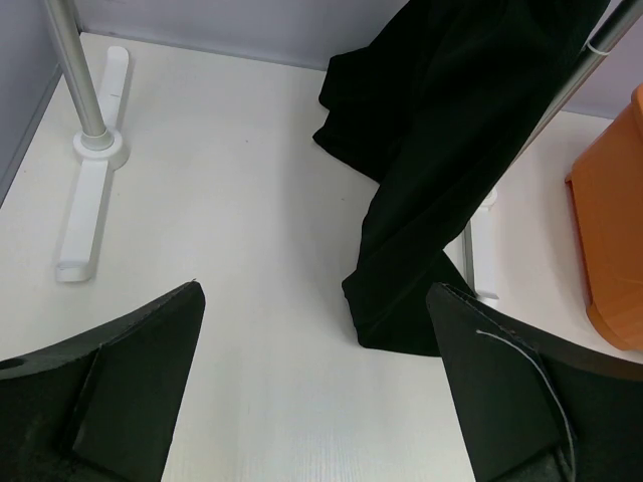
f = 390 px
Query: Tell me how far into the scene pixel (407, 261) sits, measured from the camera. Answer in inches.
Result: Roughly 12 in
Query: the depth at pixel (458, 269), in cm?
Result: Roughly 52 cm
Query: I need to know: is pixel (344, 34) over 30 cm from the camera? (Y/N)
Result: Y
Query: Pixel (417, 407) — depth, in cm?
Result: Roughly 42 cm
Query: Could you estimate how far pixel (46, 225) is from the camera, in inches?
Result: Roughly 17 in
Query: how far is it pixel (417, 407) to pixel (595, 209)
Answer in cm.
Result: Roughly 39 cm
